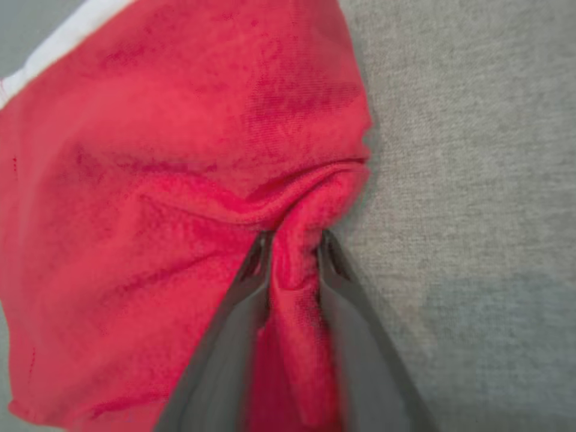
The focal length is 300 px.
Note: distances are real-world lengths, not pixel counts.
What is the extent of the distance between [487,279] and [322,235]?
0.158ft

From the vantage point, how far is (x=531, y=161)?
3.26 inches

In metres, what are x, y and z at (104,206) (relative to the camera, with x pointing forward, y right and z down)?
(0.114, -0.073, -0.004)

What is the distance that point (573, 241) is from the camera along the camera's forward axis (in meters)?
0.077

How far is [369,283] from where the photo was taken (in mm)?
95

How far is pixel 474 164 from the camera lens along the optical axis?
0.289 feet

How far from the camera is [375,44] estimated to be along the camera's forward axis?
0.351 ft

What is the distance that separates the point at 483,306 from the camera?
8.3cm

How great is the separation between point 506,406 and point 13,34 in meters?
0.460

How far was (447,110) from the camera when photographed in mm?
94

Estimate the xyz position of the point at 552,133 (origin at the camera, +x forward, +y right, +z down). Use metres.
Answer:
(0.082, 0.075, -0.023)

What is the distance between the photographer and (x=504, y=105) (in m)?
0.087

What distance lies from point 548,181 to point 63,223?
0.553 ft

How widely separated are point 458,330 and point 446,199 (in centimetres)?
3.8

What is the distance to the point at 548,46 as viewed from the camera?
85mm

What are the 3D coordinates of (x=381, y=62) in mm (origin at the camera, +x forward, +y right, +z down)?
(105, 33, -55)

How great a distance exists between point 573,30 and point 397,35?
0.051 m

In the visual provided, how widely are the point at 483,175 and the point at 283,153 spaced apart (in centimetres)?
6.0
